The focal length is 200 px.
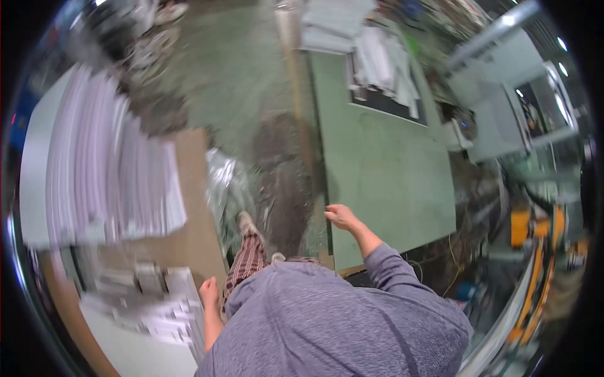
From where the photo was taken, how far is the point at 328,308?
0.201 metres

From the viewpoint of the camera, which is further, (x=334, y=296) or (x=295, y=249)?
(x=295, y=249)

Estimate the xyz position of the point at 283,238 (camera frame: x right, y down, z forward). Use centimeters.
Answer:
(-10.8, 32.4, 115.9)

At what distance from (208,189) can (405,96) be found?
1457mm

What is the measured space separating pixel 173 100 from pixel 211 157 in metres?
0.569

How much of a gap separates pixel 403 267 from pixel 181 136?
1153 mm

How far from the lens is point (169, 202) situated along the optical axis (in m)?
0.788

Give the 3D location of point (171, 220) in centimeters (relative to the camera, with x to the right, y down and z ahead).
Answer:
(-63.2, 16.9, 78.9)

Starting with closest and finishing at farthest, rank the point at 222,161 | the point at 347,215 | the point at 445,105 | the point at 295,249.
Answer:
1. the point at 347,215
2. the point at 222,161
3. the point at 295,249
4. the point at 445,105

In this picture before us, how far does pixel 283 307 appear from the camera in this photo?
0.213m

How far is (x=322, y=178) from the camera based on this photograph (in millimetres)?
1200

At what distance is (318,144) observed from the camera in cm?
120.4

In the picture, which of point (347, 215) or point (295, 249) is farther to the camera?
point (295, 249)

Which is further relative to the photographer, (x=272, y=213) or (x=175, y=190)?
(x=272, y=213)

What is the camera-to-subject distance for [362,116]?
1.071 m

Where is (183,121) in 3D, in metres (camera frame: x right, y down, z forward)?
(-0.740, -0.408, 1.019)

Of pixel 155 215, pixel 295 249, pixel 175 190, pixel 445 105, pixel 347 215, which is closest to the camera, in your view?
pixel 347 215

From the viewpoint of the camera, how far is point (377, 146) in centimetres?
107.6

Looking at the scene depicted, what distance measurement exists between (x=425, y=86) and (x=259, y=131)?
1.513m

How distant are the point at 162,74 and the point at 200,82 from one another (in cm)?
33.0

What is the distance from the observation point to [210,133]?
3.365 feet

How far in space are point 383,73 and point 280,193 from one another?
1104 millimetres

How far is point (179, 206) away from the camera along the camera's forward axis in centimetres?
83.6
